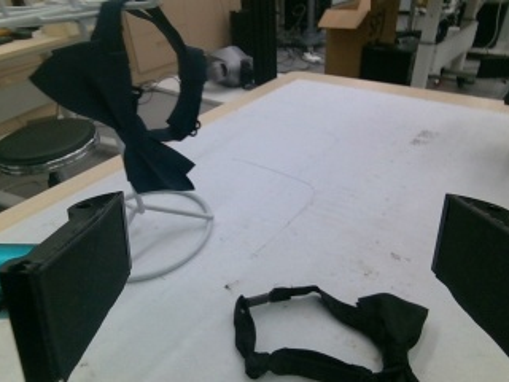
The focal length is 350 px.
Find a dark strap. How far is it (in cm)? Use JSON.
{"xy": [385, 317], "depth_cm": 23.1}
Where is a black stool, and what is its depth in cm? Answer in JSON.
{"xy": [46, 147], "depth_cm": 104.4}
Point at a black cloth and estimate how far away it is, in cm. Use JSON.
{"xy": [83, 77], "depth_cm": 18.3}
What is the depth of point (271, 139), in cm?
49.4
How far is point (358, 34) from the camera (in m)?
2.08
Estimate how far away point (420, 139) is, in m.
0.46
